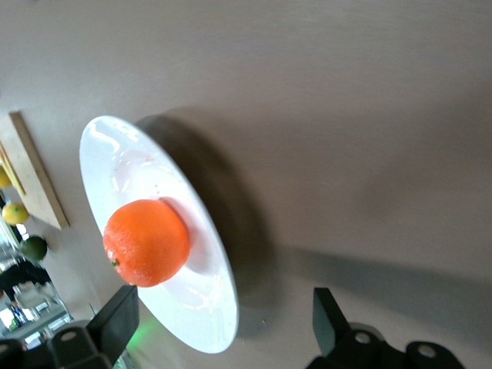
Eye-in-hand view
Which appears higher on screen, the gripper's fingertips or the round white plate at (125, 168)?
the round white plate at (125, 168)
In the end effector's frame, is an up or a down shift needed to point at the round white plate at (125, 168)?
up
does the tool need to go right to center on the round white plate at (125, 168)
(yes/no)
no
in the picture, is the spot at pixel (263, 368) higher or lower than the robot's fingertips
lower
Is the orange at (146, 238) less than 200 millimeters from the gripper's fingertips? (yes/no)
yes
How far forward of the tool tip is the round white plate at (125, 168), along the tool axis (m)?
0.127 meters
